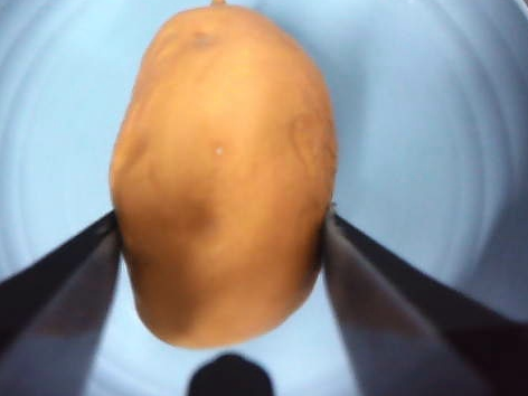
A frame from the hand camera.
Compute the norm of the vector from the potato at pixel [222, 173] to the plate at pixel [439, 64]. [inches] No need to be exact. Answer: 4 in
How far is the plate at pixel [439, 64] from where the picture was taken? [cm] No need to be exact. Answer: 17 cm
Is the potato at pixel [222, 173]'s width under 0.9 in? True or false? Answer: false
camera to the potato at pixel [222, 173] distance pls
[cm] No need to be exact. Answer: 10 cm
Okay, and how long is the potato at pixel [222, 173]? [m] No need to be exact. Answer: 0.08 m
